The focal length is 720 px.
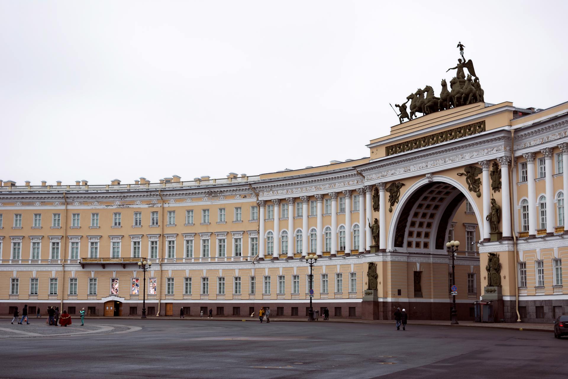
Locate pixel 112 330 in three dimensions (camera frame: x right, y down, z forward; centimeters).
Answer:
(-1046, 857, 4369)

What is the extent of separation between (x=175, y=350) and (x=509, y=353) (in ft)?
39.3

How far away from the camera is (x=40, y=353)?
80.4 ft

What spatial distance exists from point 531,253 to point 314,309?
26.8 metres

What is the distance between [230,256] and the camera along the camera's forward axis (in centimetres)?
7962

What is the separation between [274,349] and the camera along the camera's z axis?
1057 inches

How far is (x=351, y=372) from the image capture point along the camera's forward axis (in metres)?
19.2

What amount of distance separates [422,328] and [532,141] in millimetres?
16240

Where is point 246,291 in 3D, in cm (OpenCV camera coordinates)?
(-412, 1115, 7825)

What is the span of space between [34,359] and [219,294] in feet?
189

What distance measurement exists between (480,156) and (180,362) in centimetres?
3955

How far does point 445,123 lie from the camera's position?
58688mm

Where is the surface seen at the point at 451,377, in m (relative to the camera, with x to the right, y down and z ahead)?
(4.20, 4.73, 18.02)

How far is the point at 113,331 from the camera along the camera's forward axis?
1681 inches

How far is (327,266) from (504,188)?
23.9 meters

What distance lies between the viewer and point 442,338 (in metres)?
34.1

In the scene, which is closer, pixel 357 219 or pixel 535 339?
pixel 535 339

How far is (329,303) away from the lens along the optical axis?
71.6 m

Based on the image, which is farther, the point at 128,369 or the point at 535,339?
the point at 535,339

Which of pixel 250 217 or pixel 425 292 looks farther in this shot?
pixel 250 217

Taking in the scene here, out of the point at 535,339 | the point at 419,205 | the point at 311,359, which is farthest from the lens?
the point at 419,205

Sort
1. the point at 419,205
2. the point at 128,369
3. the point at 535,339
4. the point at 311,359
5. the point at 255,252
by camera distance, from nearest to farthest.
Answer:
the point at 128,369 → the point at 311,359 → the point at 535,339 → the point at 419,205 → the point at 255,252

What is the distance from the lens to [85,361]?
21.6 metres
